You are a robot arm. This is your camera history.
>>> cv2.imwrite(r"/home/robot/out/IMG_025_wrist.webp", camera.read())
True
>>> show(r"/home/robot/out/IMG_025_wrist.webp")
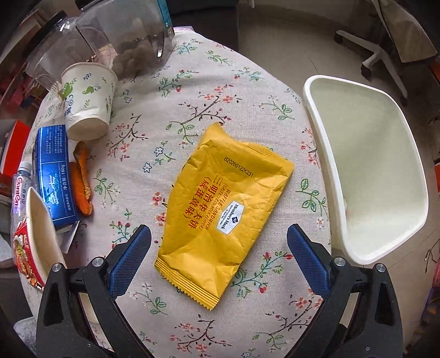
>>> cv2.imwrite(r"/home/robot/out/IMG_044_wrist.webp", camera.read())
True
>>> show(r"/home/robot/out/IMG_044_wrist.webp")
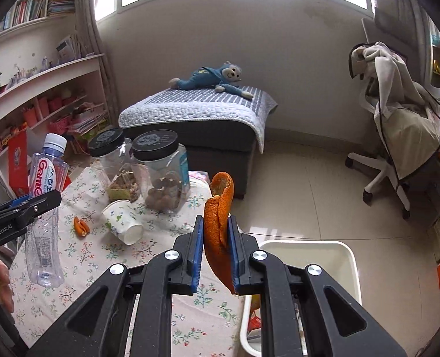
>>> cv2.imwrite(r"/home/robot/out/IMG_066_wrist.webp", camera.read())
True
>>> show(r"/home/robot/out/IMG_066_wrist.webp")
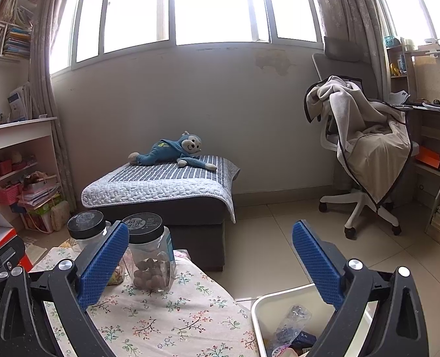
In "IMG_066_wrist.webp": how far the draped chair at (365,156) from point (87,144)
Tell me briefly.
I get 159.4 centimeters.
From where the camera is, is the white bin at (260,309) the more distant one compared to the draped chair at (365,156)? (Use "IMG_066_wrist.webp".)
No
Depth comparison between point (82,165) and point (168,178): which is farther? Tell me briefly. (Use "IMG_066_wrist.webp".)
Farther: point (82,165)
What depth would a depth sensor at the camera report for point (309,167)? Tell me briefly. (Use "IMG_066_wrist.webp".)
Around 130.2 centimeters.
